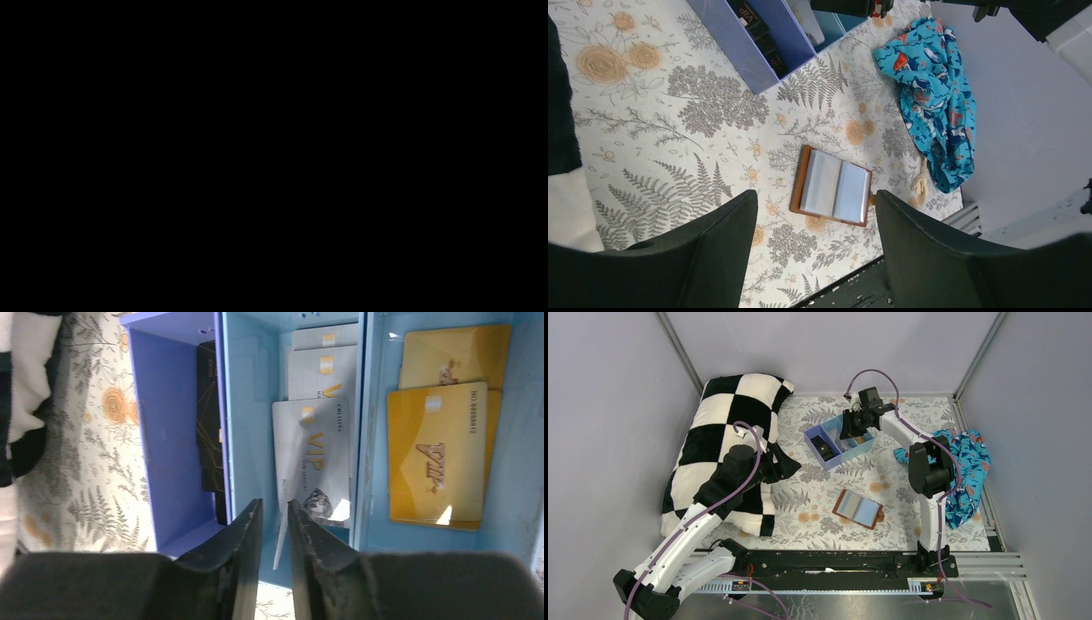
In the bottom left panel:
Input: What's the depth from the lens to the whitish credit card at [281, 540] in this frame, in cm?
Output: 20.7 cm
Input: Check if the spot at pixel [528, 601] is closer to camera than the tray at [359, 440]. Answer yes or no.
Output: yes
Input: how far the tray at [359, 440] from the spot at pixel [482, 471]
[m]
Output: 0.093 m
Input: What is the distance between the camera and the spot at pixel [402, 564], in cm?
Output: 3.1 cm
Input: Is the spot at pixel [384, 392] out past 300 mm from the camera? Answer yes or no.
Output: no
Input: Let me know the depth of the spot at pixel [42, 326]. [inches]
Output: 10.6 in
